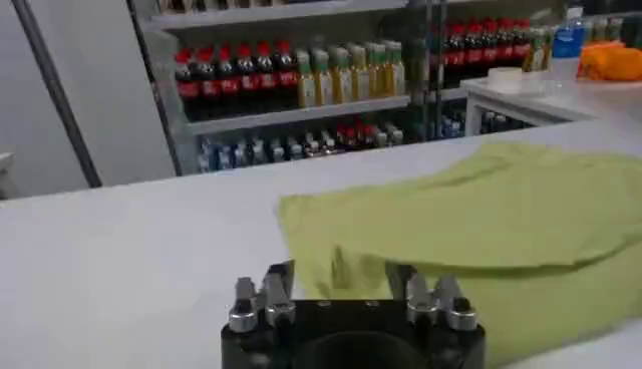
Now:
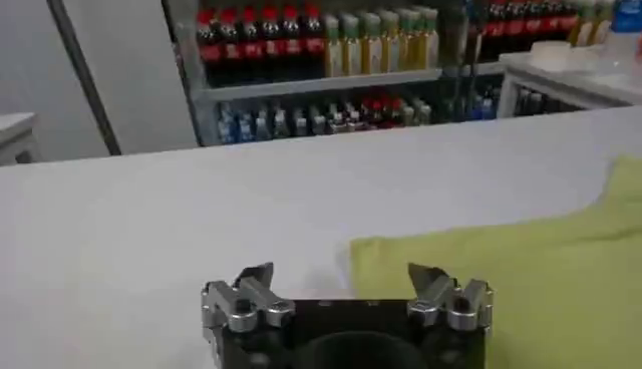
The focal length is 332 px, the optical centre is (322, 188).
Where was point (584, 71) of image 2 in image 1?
[534, 93]
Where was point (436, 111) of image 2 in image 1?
[408, 135]
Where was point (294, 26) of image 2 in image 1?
[267, 62]
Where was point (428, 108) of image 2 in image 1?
[400, 133]
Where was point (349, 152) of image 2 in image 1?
[310, 176]
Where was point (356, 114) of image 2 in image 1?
[332, 142]
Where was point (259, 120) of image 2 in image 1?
[238, 152]
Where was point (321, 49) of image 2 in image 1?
[294, 82]
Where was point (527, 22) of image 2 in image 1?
[484, 51]
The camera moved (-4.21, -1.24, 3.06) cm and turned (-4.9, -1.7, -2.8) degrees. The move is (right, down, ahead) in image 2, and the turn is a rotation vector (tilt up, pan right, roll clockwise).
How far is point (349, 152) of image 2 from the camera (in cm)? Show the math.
In image 1: (310, 176)
Lens distortion: small
With the camera's turn undone = (310, 176) rotated by (4.9, 1.7, 2.8) degrees = (321, 147)
Disparity in x = 321 - 349 = -28 px
Pixels from centre = 321 - 322 = -1 px
Depth = (focal length * move right - pixels from centre * move ahead) / disparity = (332 * (-4.21) - (-1) * 3.06) / (-28) = (-1397.72 - (-3.06)) / (-28) = -1394.66 / (-28) = 49.8 cm
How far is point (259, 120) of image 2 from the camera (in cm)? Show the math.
In image 1: (238, 152)
Lens distortion: small
With the camera's turn undone = (238, 152) rotated by (4.9, 1.7, 2.8) degrees = (250, 119)
Disparity in x = 250 - 259 = -9 px, too small to triangulate
Estimated depth ~ 127.0 cm
